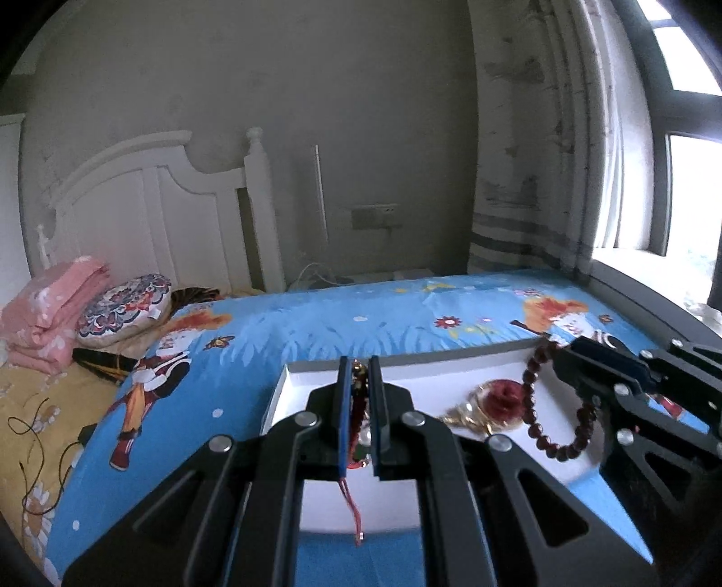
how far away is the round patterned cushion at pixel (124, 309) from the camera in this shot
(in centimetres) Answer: 54.9 centimetres
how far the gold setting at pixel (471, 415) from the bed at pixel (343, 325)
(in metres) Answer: 0.228 metres
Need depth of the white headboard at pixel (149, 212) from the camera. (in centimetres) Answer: 80.8 centimetres
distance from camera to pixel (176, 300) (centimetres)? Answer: 77.4 centimetres
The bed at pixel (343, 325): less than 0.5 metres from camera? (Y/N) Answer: Y
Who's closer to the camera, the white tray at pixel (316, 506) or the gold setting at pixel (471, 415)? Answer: The white tray
